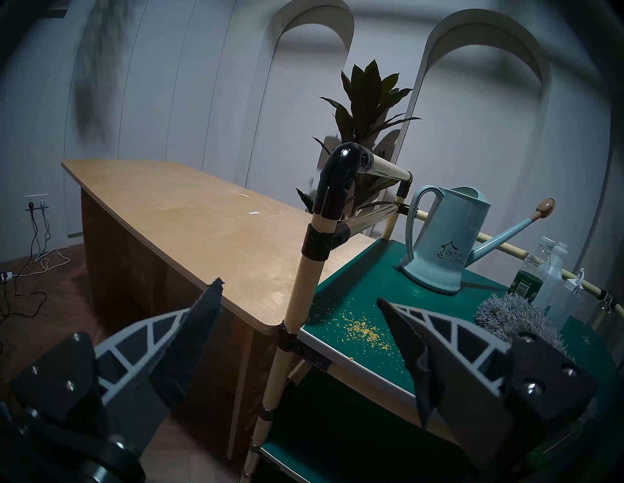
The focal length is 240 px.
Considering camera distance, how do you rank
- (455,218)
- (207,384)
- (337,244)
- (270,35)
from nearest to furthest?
(337,244) < (455,218) < (207,384) < (270,35)

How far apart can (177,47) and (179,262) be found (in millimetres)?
2093

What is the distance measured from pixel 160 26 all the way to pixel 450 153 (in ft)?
7.39

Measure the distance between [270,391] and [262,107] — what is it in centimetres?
227.9

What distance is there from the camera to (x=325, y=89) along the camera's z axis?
1763mm

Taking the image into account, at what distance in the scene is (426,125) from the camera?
58.93 inches

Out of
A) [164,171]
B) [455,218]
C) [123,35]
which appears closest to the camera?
[455,218]

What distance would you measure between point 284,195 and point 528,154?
1809mm

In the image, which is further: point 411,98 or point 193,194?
point 411,98

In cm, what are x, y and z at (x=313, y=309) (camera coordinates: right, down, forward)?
(0.9, 9.5, 32.3)

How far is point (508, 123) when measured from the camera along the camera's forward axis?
1.24 metres

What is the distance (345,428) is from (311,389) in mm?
110

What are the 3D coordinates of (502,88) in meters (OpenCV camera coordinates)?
(1.241, -0.961, 1.212)

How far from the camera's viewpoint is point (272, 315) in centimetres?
32.9

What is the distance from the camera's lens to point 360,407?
491mm

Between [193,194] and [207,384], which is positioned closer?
[193,194]

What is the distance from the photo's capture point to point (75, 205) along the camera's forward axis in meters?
1.41

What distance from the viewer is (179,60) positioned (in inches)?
64.06

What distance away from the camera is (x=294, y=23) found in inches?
69.54

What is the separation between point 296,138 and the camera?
1.96 m

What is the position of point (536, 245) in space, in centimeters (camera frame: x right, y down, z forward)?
(133.9, 3.4, 116.8)

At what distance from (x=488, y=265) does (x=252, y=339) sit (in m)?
1.54

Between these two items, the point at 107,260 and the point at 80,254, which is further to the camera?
the point at 80,254
